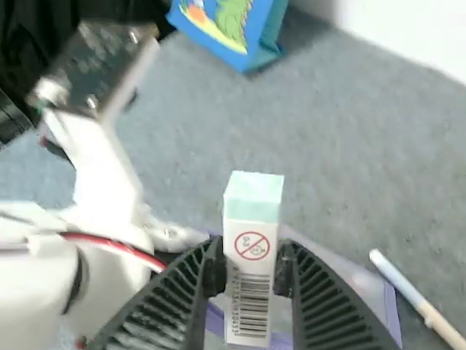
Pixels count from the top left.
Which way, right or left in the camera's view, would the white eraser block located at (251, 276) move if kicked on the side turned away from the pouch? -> right
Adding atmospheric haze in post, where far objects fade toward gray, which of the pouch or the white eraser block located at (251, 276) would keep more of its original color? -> the white eraser block
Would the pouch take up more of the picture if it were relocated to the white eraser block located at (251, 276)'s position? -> yes
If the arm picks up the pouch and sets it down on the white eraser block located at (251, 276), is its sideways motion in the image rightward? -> no
